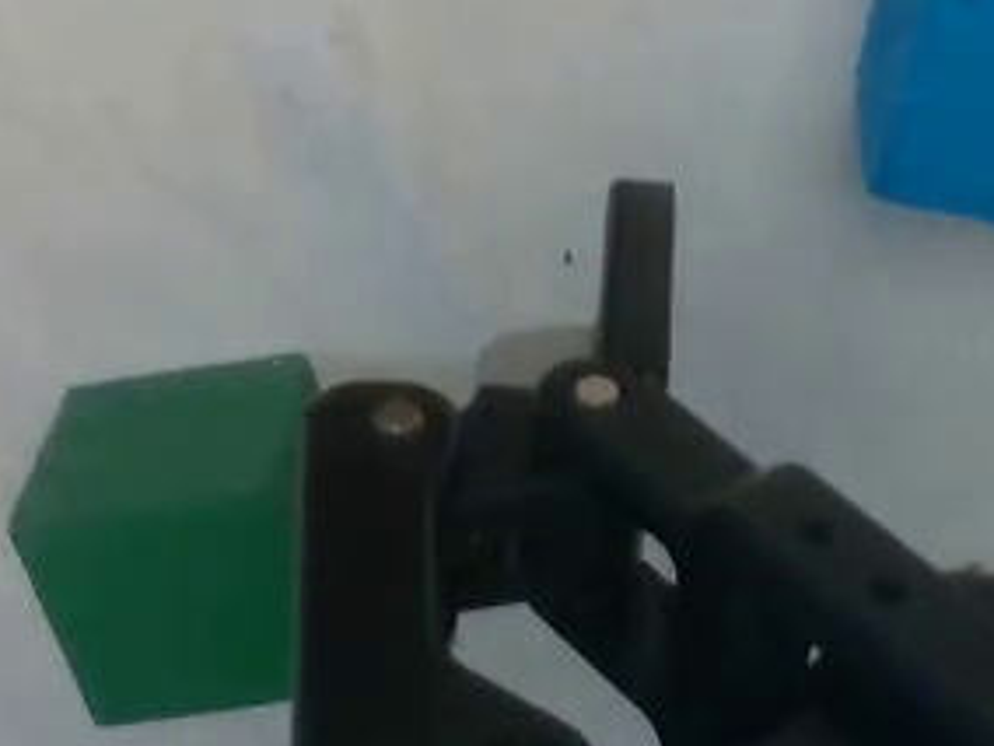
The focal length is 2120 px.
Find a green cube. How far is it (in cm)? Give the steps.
Location: (152, 527)
Edges: (151, 378), (197, 711)
Span in the image = √((197 − 151)² + (711 − 378)²) = 336 px
Actual span ≈ 6.7 cm
Distance from the camera = focal length × actual span / span in the image = 2120 × 6.7 / 336 = 42.3 cm
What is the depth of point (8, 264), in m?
0.412
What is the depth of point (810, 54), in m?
0.393
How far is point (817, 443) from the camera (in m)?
0.442
